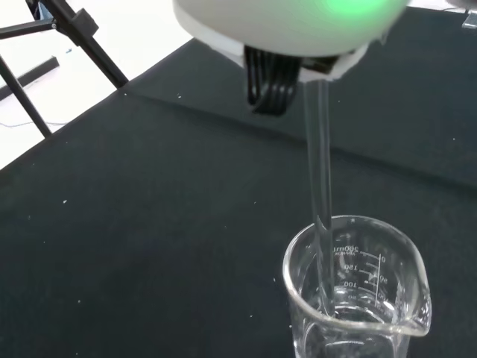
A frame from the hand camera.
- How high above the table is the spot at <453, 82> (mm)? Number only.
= 0
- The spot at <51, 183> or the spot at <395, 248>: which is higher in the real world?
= spot at <395, 248>
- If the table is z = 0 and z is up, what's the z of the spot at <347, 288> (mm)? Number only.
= 40
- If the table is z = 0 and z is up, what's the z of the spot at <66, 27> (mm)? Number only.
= 77
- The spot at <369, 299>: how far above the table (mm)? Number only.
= 34
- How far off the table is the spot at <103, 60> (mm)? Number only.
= 26
